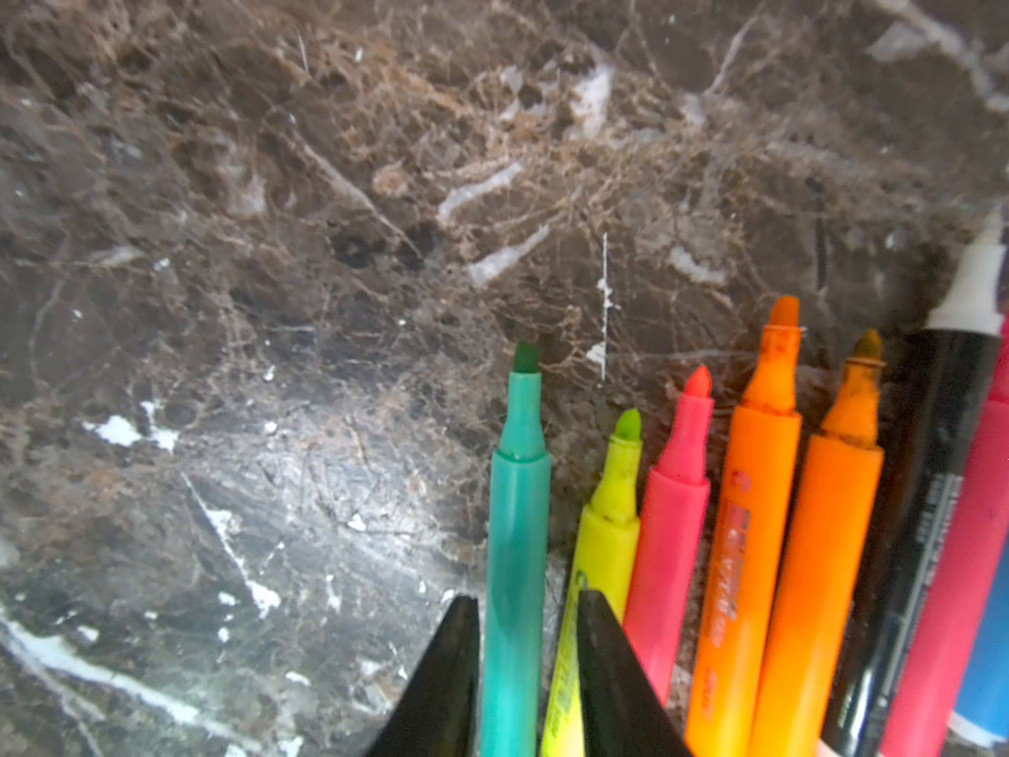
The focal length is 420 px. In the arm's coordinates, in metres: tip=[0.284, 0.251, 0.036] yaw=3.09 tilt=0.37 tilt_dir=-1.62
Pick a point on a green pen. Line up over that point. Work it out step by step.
Green pen: pixel (518, 498)
Where the gripper would land: (529, 597)
Error right in the image ≈ -0.002 m
Error up in the image ≈ 0.023 m
Image right, in the arm's axes = (cos(yaw), sin(yaw)) = (cos(3.09), sin(3.09)) = (-0.999, 0.052)
Image up, in the arm's axes = (-sin(yaw), cos(yaw)) = (-0.052, -0.999)
Move = error right * image right + error up * image up = -0.002 * (-0.999, 0.052) + 0.023 * (-0.052, -0.999) = (0.001, -0.023) m
New position = tip + move = (0.284, 0.251) + (0.001, -0.023) = (0.285, 0.228) m
Distance to move = sqrt(0.001^2 + (-0.023)^2) = 0.023 m
Already lined up (within 0.02 m)? 0.023 >= 0.02, so no
